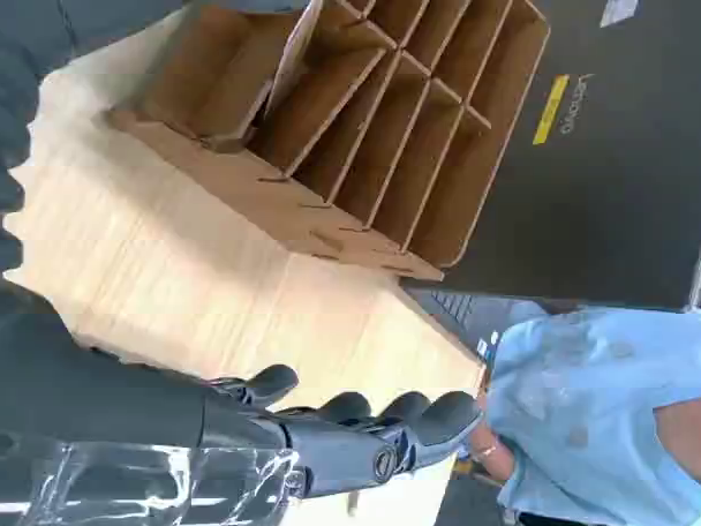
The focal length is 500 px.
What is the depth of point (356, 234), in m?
0.27
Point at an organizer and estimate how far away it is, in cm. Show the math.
Pixel: (355, 167)
Edge pixels: (179, 37), (500, 159)
Apparent size = sqrt((500 - 179)^2 + (159 - 37)^2) = 343 px
True size: about 19.1 cm
Distance from the camera = focal length * true size / apparent size = 500 * 19.1 / 343 = 27.8 cm
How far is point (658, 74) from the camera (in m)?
0.35
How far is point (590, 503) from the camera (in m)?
0.78
